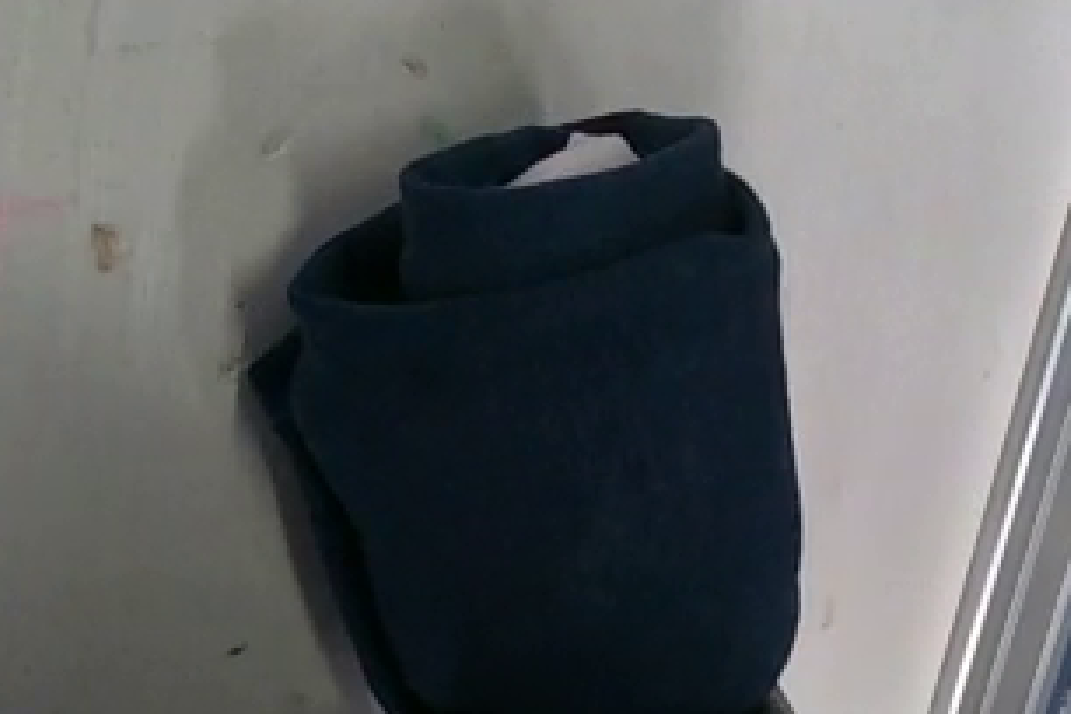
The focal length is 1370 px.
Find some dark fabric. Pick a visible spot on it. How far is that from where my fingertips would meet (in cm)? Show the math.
Where the fingertips would meet: at (626, 692), depth ≈ 14.8 cm
Dark fabric: at (526, 393), depth ≈ 10.7 cm
Ahead = object depth - fingertip depth = 10.7 - 14.8 = -4.1 cm
Right of the fingertips ≈ -0.6 cm
Down from the fingertips ≈ -3.0 cm
Straight-line distance = √(ahead² + right² + down²) = √((-4.1)² + (-0.6)² + (-3.0)²) = 5.1 cm
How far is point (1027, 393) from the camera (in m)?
0.26
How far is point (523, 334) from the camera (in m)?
0.10
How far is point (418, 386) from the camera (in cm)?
10.6
